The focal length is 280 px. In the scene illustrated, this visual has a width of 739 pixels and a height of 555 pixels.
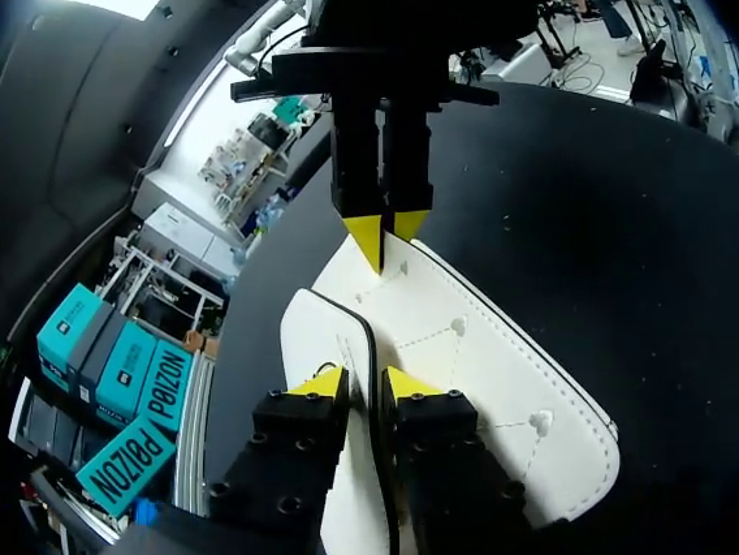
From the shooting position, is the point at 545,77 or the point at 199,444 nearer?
the point at 199,444

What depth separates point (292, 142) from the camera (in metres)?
4.078

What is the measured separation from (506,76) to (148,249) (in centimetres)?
487.7

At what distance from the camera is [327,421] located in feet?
0.247

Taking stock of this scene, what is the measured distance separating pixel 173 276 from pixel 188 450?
135.70 inches

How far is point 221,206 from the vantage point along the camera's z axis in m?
4.623

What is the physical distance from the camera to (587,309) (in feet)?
0.331

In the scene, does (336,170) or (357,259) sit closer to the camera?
(336,170)

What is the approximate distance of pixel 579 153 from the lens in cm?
13.4

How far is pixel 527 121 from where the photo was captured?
0.187 metres

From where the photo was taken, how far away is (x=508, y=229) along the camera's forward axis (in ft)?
0.526

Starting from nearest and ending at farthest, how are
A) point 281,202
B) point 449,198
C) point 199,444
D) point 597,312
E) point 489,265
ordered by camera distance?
point 597,312, point 489,265, point 449,198, point 199,444, point 281,202

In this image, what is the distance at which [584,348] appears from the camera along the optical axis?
94mm

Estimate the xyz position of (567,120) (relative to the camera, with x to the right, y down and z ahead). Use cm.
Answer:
(16.0, -12.5, 15.1)

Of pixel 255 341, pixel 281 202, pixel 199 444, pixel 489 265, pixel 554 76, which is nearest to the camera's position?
pixel 489 265

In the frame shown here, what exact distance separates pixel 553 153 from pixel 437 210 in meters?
0.110

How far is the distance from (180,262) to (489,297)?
4421 millimetres

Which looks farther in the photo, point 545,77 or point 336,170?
point 545,77

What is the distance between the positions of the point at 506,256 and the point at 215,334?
155.51 inches

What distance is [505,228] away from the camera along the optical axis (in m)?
0.162

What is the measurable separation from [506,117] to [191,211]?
5.267m

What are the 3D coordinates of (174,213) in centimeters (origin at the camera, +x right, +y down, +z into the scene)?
(-346.2, -113.4, 392.2)

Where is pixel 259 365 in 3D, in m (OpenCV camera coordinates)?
(-0.145, 0.117, 0.332)
